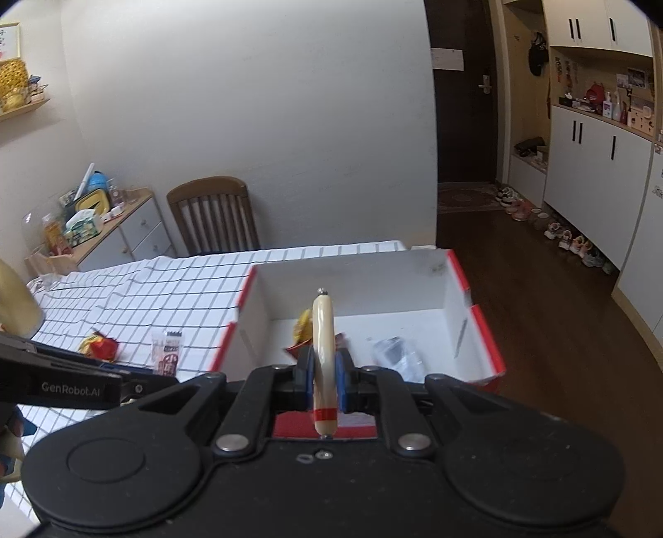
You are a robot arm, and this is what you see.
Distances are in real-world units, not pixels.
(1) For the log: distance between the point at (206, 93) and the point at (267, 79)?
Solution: 10.3 in
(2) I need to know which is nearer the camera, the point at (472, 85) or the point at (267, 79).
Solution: the point at (267, 79)
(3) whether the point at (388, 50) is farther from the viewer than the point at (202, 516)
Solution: yes
